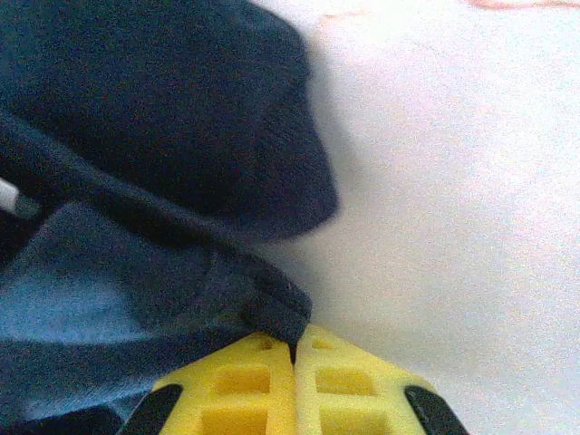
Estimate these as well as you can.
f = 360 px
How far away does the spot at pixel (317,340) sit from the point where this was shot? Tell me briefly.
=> Approximately 83 millimeters.
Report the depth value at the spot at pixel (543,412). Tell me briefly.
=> 84 millimeters from the camera.
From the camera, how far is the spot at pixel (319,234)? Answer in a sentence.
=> It's 86 millimeters away.
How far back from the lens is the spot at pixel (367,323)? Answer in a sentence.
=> It's roughly 90 millimeters from the lens.
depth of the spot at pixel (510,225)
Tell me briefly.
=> About 74 millimeters.
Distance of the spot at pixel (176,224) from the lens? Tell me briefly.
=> Looks like 76 millimeters.
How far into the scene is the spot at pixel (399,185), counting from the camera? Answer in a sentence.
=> The camera is 78 millimeters from the spot at pixel (399,185).
